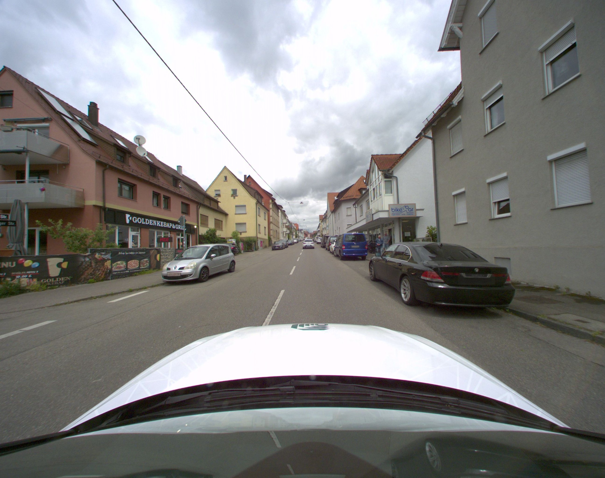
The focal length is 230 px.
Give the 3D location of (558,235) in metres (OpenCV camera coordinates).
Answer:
(6.47, -0.05, 5.81)

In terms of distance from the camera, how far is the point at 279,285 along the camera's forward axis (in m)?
7.39

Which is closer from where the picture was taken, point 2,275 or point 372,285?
point 372,285

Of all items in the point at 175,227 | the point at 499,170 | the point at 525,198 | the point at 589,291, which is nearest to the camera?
the point at 589,291

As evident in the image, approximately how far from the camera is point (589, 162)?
5.10m

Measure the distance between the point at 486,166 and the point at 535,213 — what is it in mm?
2462

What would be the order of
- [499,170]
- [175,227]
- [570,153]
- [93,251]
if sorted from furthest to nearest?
[175,227] > [93,251] > [499,170] > [570,153]

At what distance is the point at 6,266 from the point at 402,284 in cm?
1292

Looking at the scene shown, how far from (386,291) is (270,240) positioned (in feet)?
143

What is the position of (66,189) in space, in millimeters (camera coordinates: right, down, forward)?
(-14957, -2988, 14113)

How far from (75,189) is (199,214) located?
13.9 m

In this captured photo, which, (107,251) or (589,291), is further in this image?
(107,251)

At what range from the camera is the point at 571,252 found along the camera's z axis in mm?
5506

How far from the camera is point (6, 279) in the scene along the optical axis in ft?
25.4

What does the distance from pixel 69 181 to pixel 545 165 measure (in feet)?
74.5

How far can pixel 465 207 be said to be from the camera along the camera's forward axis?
9289 millimetres

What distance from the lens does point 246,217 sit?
36660mm

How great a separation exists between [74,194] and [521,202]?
72.7ft

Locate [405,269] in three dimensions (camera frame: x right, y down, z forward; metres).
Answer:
(2.39, 0.77, 5.50)

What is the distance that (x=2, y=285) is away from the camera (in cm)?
770

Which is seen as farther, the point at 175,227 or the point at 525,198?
the point at 175,227

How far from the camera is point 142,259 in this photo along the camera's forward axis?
460 inches

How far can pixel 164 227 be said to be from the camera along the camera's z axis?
2080 centimetres
